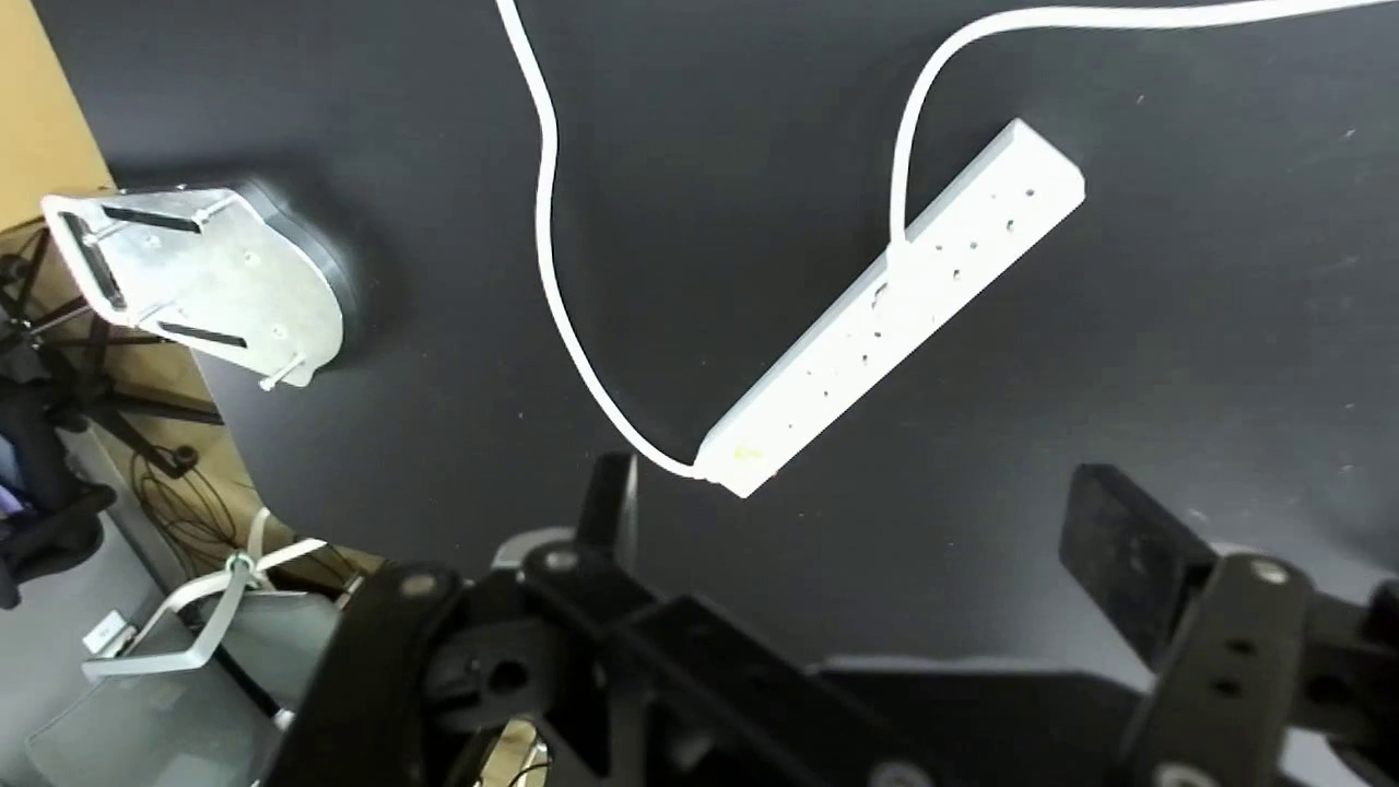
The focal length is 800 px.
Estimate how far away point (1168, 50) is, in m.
0.400
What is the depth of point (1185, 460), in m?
0.533
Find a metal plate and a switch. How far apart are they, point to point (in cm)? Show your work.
Metal plate: at (231, 285), depth ≈ 67.2 cm
Switch: at (748, 453), depth ≈ 59.3 cm
Offset in the image plane ≈ 44.9 cm
Depth offset = 67.2 - 59.3 = 7.9 cm
Total distance = √(offset in the image plane² + depth offset²) = √(44.9² + 7.9²) = 45.6 cm
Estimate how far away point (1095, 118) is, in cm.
42.7
